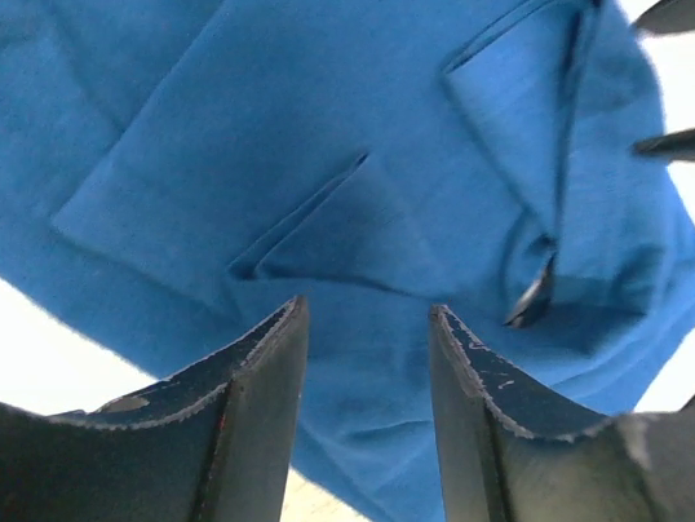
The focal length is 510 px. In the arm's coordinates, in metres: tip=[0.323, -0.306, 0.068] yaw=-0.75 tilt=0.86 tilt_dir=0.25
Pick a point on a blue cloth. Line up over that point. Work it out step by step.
Blue cloth: at (226, 128)
Spot straight below the gripper: (312, 284)
Gap right in the picture ≈ -0.027 m
Gap up in the picture ≈ 0.054 m
Picture right, in the arm's axes = (cos(yaw), sin(yaw)) = (cos(-0.75), sin(-0.75)) = (0.732, -0.682)
Picture up, in the arm's axes = (-sin(yaw), cos(yaw)) = (0.682, 0.732)
Move = gap right × picture right + gap up × picture up = -0.027 × (0.732, -0.682) + 0.054 × (0.682, 0.732) = (0.017, 0.058) m
Goal = tip + move = (0.323, -0.306) + (0.017, 0.058) = (0.340, -0.248) m
Distance to move = √(0.017² + 0.058²) = 0.060 m
Lined up to begin with (within 0.02 m)? 0.060 ≥ 0.02, so no
